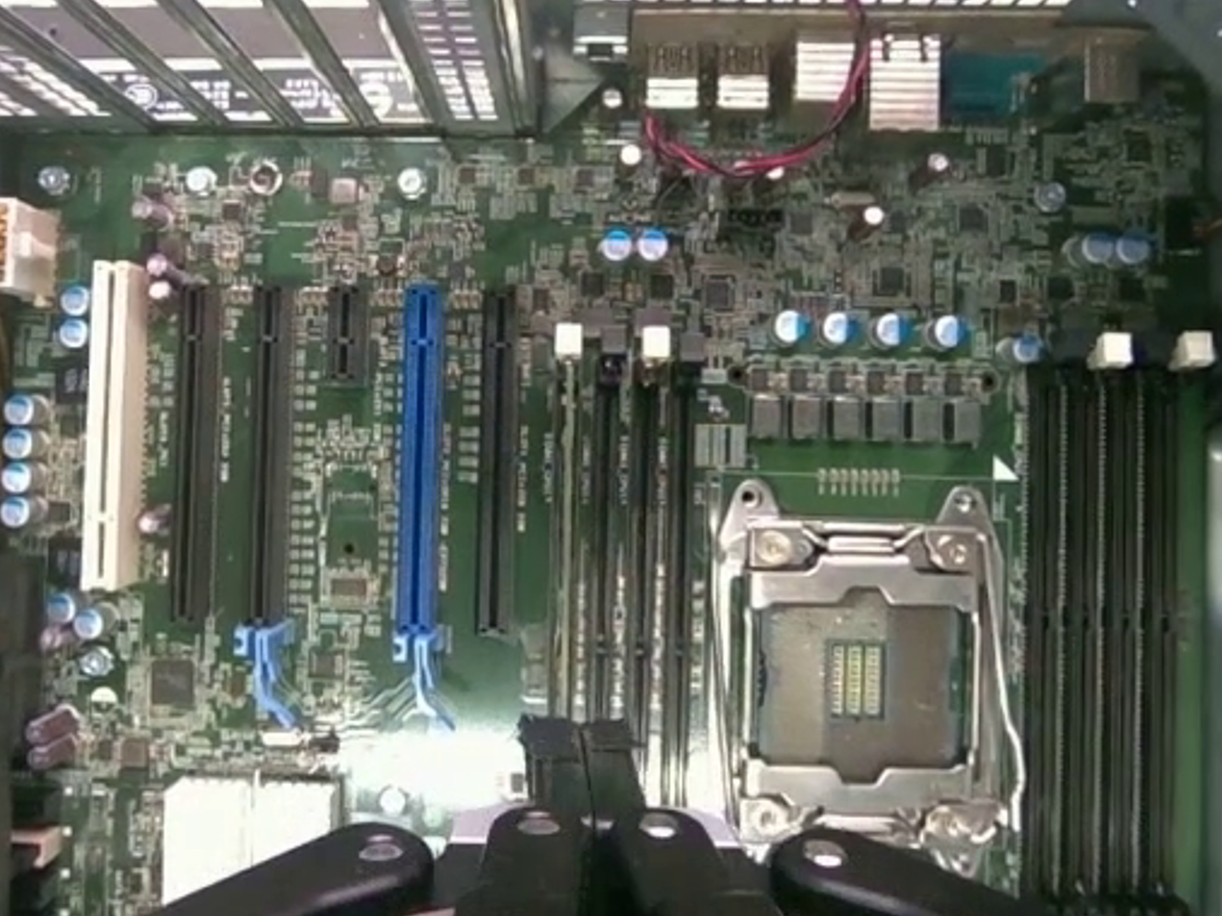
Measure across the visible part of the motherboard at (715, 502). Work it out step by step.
True span ≈ 31.9 cm
Opposite edges: (11, 528), (1198, 485)
Apparent span = √((1198 - 11)² + (528 - 485)²) = 1188 px
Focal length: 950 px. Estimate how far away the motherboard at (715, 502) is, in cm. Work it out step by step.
Distance = focal length × true span / apparent span = 950 × 31.9 / 1188 = 25.5 cm
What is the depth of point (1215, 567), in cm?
24.5
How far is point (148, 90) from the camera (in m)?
0.232
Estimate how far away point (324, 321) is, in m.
0.258
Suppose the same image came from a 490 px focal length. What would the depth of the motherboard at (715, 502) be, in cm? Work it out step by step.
Distance = focal length × true span / apparent span = 490 × 31.9 / 1188 = 13.2 cm
